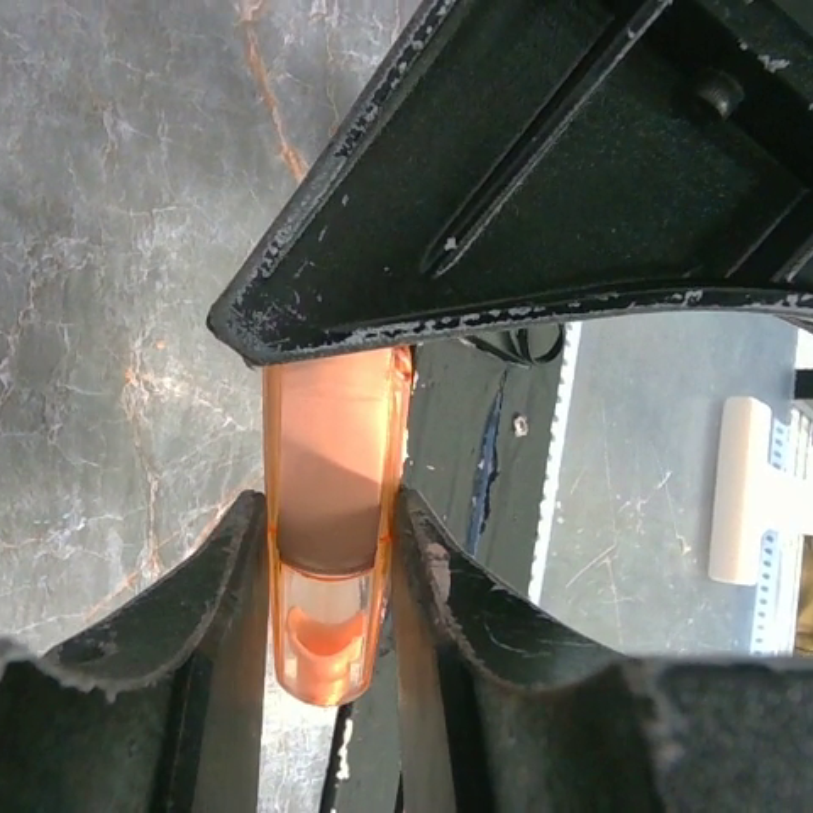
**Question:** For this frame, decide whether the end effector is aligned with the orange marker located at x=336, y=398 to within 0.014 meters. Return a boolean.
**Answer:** false

